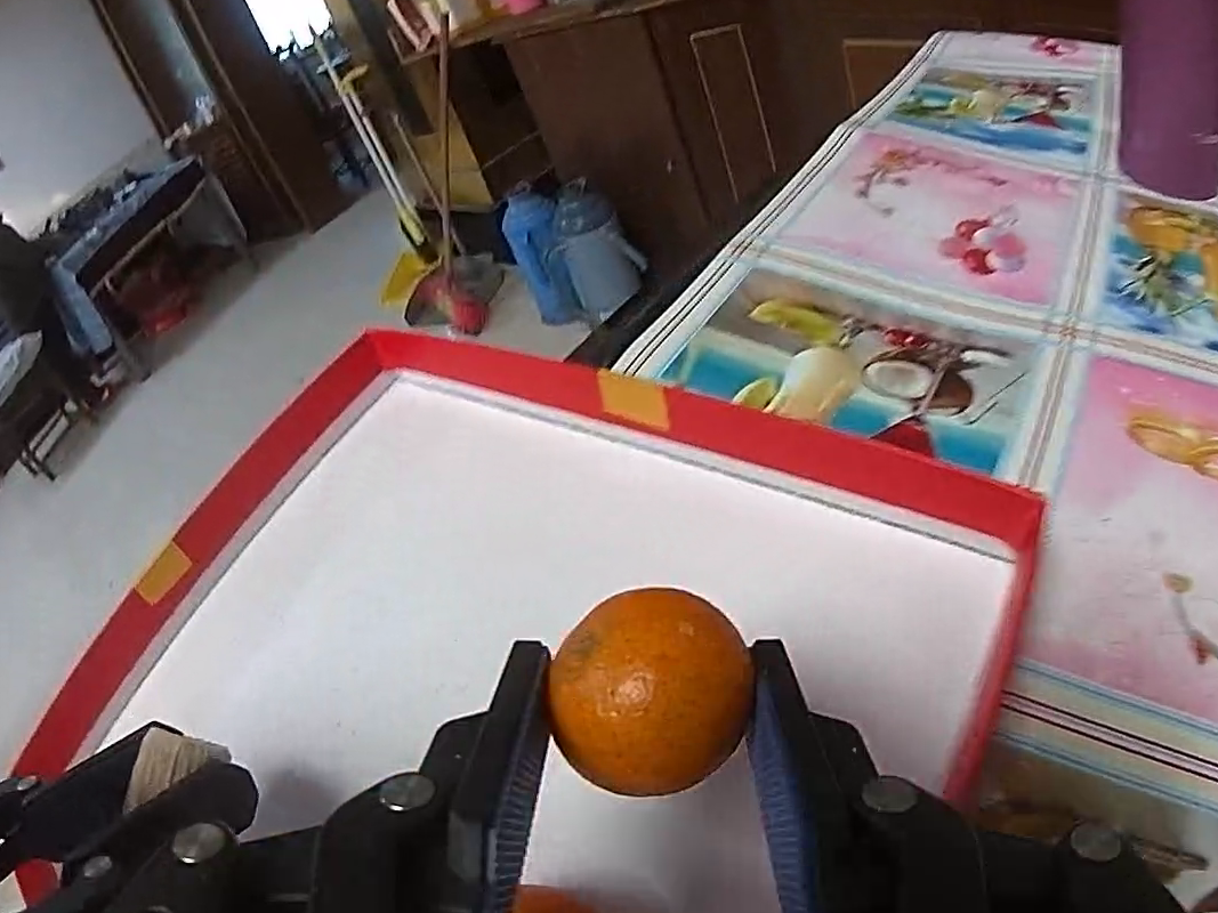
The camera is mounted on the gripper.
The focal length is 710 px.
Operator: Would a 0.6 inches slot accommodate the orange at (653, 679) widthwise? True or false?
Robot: false
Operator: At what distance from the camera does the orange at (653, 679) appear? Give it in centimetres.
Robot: 9.9 centimetres
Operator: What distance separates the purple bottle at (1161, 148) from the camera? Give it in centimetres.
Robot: 25.1 centimetres
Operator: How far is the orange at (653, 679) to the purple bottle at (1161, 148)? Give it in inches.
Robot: 14.1 inches
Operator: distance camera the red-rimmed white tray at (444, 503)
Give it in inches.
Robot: 9.2 inches
